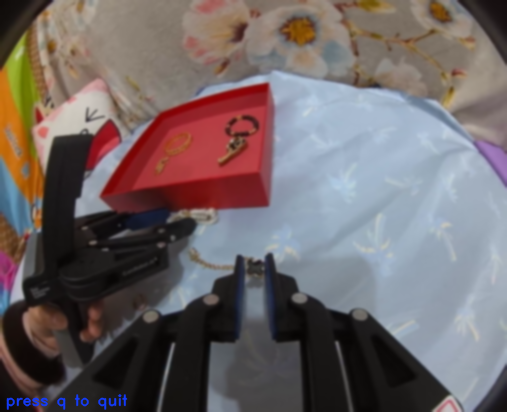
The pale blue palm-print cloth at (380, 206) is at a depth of 0.165 metres.
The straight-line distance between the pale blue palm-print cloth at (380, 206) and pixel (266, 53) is 0.373 metres.
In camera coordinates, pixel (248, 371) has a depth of 0.104 metres.
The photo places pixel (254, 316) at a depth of 0.132 metres.
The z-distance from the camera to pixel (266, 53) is 0.311 metres.
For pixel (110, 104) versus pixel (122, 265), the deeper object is pixel (110, 104).
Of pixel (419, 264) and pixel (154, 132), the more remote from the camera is pixel (154, 132).
